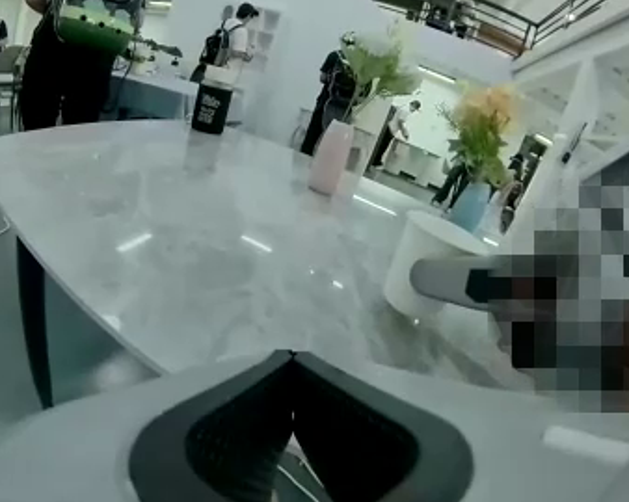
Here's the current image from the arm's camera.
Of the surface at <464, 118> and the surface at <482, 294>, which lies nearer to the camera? the surface at <482, 294>
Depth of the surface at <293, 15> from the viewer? around 290.7 centimetres
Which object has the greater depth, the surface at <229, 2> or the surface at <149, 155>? the surface at <229, 2>
